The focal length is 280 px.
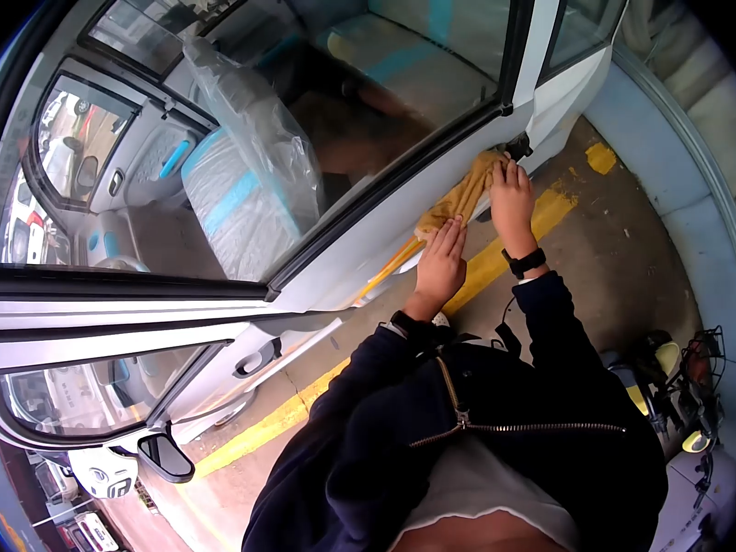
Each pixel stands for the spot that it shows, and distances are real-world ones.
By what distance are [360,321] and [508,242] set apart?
113.1cm

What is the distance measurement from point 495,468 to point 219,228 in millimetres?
1082

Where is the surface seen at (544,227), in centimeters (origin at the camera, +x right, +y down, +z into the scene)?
(90.0, -26.3, 122.9)

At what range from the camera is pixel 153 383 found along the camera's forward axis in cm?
71.4

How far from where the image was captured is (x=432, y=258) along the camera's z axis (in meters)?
0.466

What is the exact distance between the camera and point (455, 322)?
51.88 inches

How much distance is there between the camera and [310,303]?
1.886 feet

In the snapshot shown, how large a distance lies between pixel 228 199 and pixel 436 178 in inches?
31.35

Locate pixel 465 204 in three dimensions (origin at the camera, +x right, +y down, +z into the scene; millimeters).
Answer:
(171, -127, 467)

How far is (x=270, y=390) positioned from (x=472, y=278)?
1271 mm

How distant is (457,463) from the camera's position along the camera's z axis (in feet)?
0.565

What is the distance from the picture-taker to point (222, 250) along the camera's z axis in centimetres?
95.0

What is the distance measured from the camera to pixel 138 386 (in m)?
0.652

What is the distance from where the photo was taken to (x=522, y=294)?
41.9cm

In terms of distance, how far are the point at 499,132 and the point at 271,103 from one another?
0.412m

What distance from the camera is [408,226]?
1.889 feet

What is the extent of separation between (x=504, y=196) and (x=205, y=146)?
1202 mm

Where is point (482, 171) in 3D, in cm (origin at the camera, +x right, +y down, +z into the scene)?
(19.0, -17.7, 42.2)
